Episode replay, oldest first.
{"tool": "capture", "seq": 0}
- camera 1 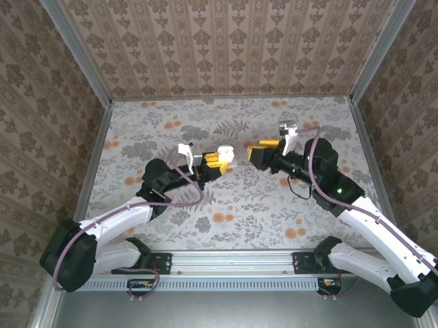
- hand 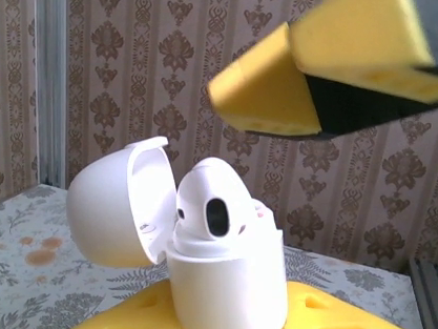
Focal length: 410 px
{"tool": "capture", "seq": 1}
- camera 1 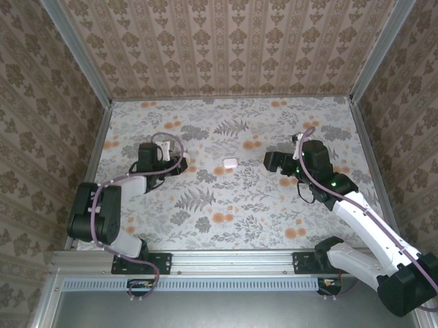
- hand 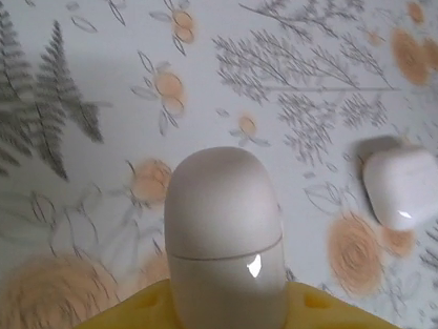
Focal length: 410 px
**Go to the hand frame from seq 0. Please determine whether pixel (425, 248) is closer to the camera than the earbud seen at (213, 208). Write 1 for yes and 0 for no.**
0

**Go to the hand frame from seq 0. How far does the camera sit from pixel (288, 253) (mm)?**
681 mm.

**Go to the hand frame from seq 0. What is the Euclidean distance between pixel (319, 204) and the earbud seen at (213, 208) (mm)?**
695 mm.

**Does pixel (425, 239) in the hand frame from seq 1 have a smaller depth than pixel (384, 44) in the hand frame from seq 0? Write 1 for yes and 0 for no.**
0

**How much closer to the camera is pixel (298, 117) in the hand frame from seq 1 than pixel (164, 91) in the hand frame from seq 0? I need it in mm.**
550 mm.

